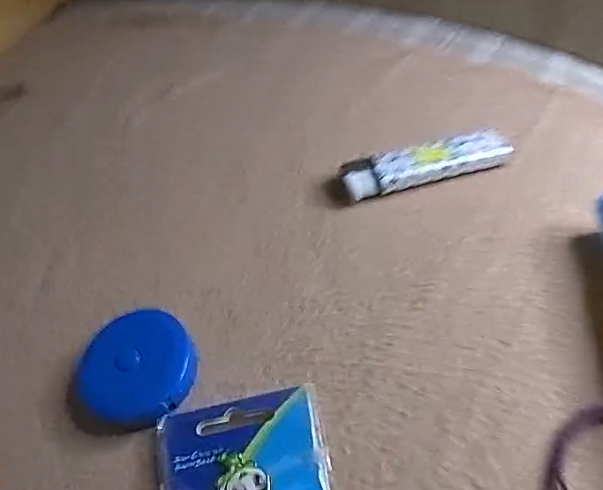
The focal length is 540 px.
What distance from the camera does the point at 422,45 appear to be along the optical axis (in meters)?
0.353

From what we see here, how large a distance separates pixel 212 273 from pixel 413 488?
0.423ft

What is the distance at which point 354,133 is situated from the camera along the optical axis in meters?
0.291

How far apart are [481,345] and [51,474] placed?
0.179 m

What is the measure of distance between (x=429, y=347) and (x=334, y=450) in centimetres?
5.3

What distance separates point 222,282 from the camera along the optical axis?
23.7cm

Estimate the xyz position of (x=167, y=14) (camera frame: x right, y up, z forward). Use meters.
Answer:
(-0.123, 0.223, 0.471)

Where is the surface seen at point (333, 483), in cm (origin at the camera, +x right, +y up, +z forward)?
(1.0, -7.9, 17.0)

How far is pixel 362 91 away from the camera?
319 mm

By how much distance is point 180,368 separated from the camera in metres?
0.198

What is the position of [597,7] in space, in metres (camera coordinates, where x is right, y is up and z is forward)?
(0.184, 0.170, 0.298)

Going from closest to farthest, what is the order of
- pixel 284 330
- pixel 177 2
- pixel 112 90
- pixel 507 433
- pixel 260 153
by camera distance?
pixel 507 433, pixel 284 330, pixel 260 153, pixel 112 90, pixel 177 2

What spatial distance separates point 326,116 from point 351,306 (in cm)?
13.4

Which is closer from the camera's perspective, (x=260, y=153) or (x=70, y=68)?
(x=260, y=153)

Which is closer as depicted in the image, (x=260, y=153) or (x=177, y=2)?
(x=260, y=153)

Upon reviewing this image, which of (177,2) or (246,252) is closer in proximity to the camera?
(246,252)

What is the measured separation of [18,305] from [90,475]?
114 millimetres

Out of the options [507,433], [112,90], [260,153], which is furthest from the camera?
[112,90]

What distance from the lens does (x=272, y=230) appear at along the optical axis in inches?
9.94

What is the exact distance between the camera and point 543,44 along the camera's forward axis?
0.340 metres

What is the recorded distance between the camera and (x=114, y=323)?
0.714 feet

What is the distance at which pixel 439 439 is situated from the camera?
0.173 metres

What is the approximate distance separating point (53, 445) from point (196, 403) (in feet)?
0.220
